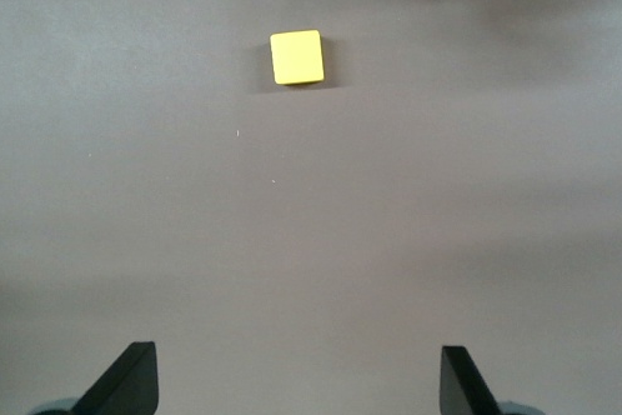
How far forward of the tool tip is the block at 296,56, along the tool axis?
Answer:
I'd say 34.5 cm.
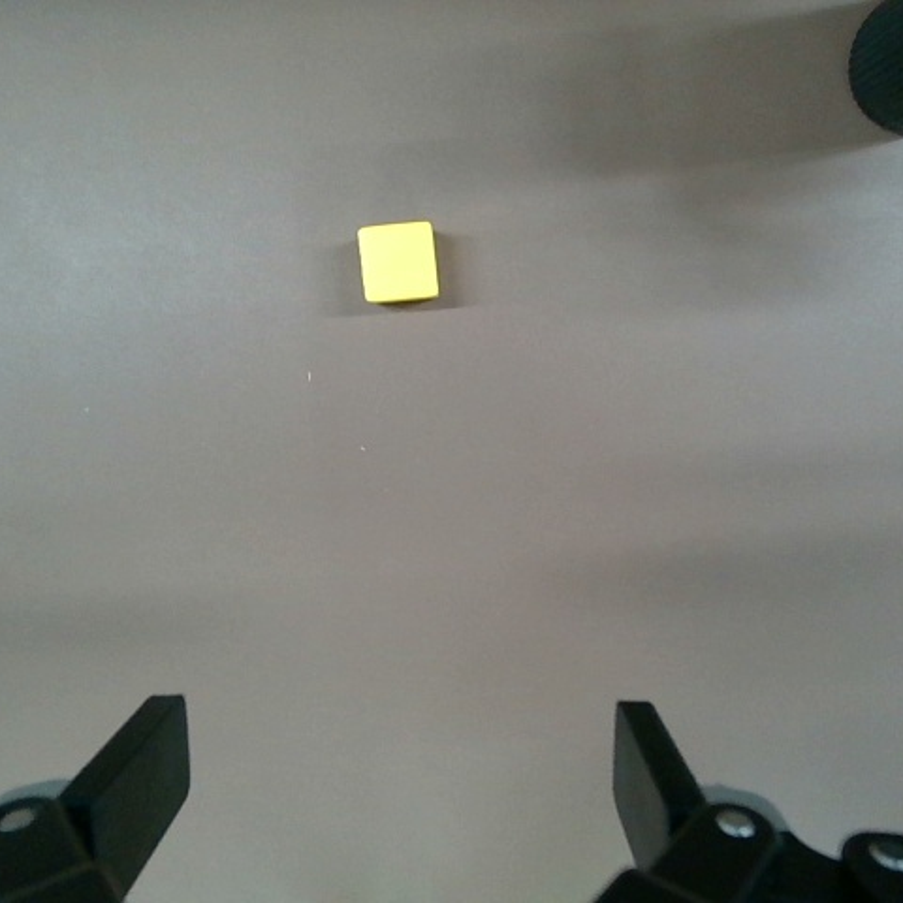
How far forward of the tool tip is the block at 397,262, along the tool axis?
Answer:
I'd say 34.6 cm.
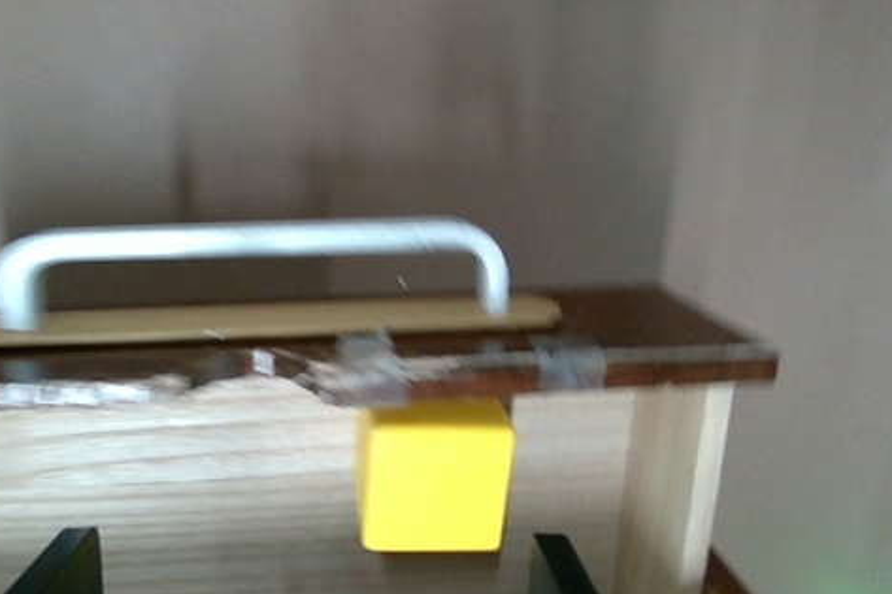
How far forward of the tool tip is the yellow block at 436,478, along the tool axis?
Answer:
I'd say 10.0 cm.
